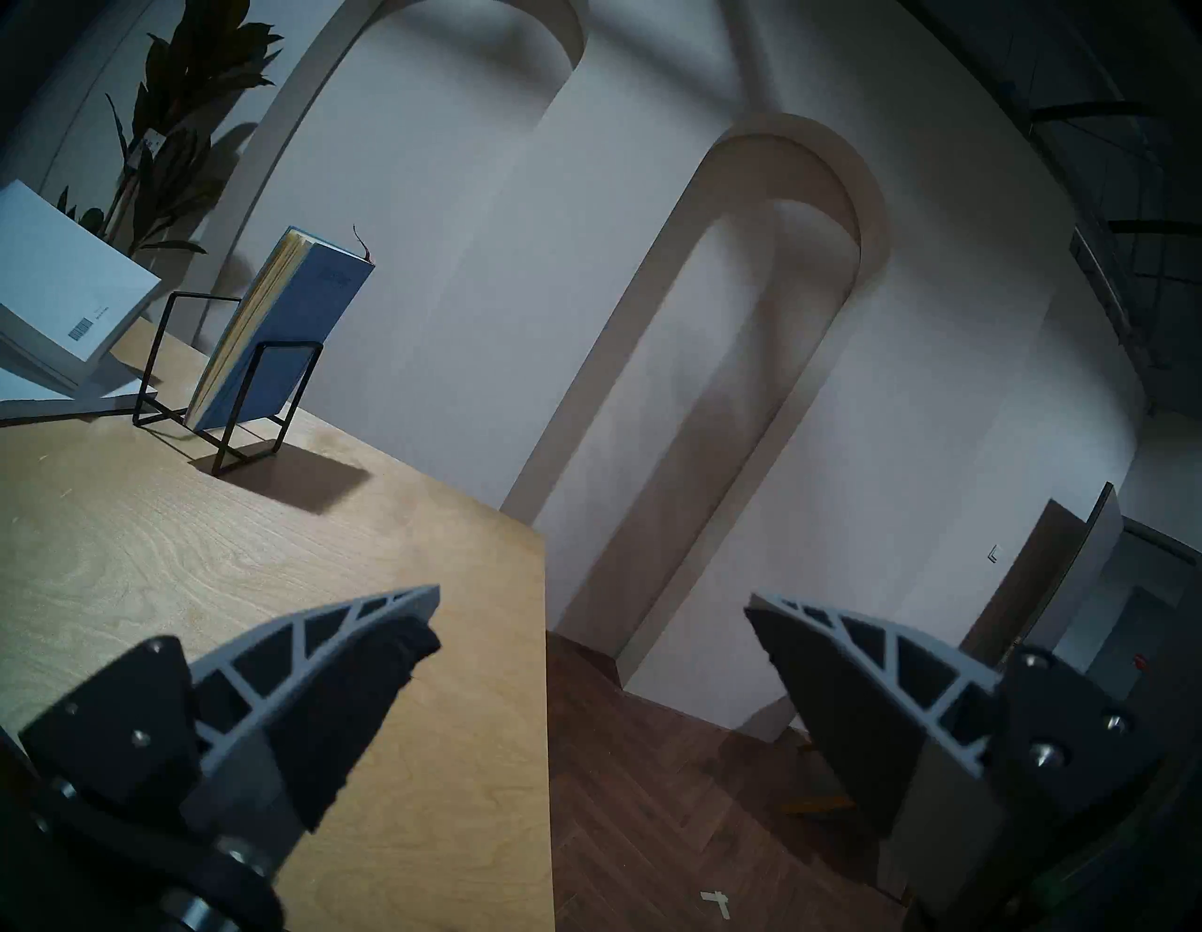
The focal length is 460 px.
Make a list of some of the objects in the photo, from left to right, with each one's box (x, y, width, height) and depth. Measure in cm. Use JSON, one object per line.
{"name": "black wire book stand", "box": [132, 291, 191, 185], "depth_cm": 40.8}
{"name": "blue hardcover book", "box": [185, 227, 189, 203], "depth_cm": 37.4}

